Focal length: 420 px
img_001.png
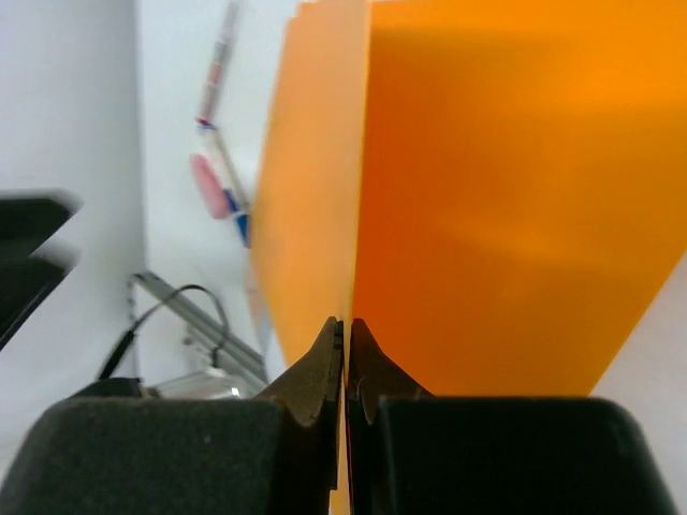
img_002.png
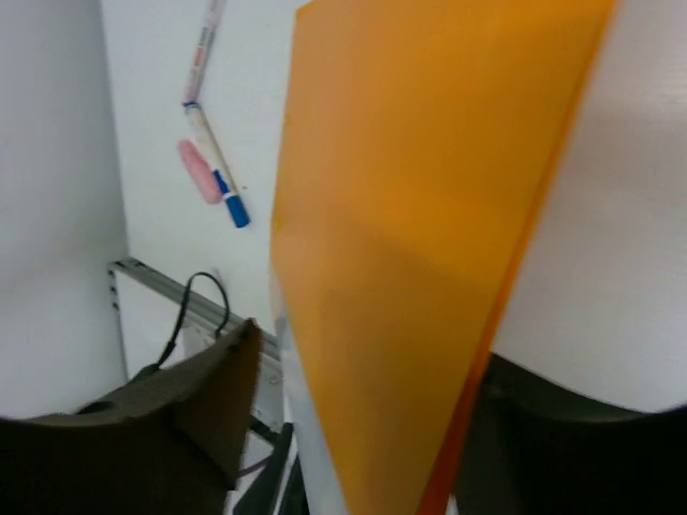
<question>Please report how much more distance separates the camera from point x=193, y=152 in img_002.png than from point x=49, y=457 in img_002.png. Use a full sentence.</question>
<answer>Subtracting the depth of point x=49, y=457 in img_002.png from that of point x=193, y=152 in img_002.png gives 41.1cm.</answer>
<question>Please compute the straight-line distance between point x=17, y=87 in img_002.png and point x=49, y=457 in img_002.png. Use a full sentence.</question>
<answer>The distance of point x=17, y=87 in img_002.png from point x=49, y=457 in img_002.png is about 70.9cm.</answer>
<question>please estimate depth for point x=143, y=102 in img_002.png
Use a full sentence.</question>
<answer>In camera coordinates, point x=143, y=102 in img_002.png has a depth of 51.4cm.</answer>
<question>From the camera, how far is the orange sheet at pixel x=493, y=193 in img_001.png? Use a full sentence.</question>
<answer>The estimated depth of the orange sheet at pixel x=493, y=193 in img_001.png from the camera is 22.7cm.</answer>
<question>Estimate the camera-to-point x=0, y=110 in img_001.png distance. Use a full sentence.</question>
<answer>Point x=0, y=110 in img_001.png has a depth from the camera of 55.6cm.</answer>
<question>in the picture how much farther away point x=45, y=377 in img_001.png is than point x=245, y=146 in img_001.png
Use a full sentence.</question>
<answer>The range offset of point x=45, y=377 in img_001.png beyond point x=245, y=146 in img_001.png is 27.2cm.</answer>
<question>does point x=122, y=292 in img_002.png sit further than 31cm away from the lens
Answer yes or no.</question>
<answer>Yes.</answer>
